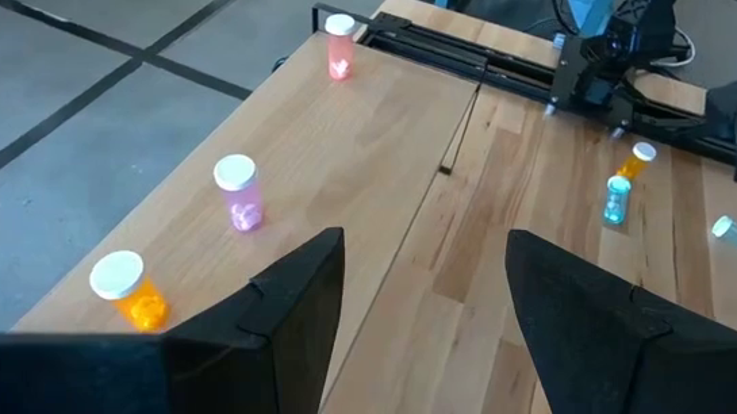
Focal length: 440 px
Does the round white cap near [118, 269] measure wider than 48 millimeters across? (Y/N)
N.
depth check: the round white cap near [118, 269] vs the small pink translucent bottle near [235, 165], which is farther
The small pink translucent bottle sits farther back.
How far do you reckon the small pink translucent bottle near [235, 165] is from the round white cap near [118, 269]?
9.2 centimeters or so.
